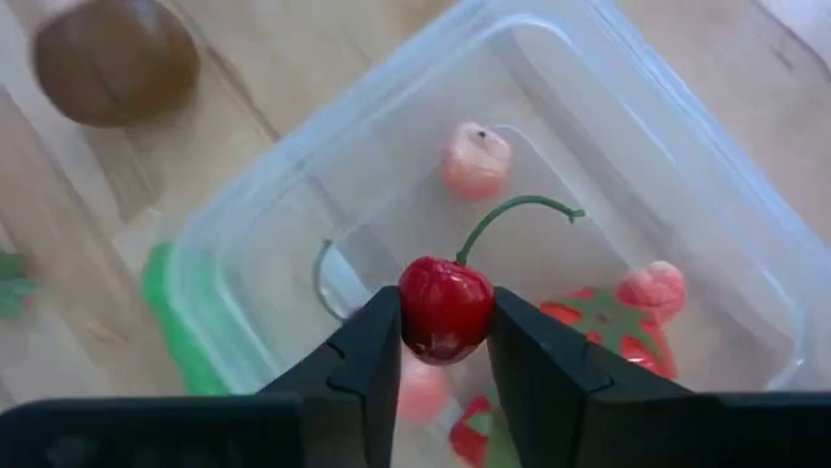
If a torch held at the camera lights two identical objects, which ends up lit more strongly, the larger red fruit located at column 446, row 290 or the brown kiwi?
the larger red fruit
Raising the minimum range of a depth filter until one of the brown kiwi or the larger red fruit located at column 446, row 290 is dropped, which goes first?
the larger red fruit
If this image had been mistakenly mirrored left-to-right, on which side of the larger red fruit located at column 446, row 290 would the brown kiwi appear, left or right?
right
Tapping the larger red fruit located at column 446, row 290 on its right side as the camera sees it: will that move the larger red fruit located at column 446, row 290 away from the brown kiwi?
no
Scrolling through this picture from its upper end, which of the larger red fruit located at column 446, row 290 or the brown kiwi do you come across first?
the brown kiwi
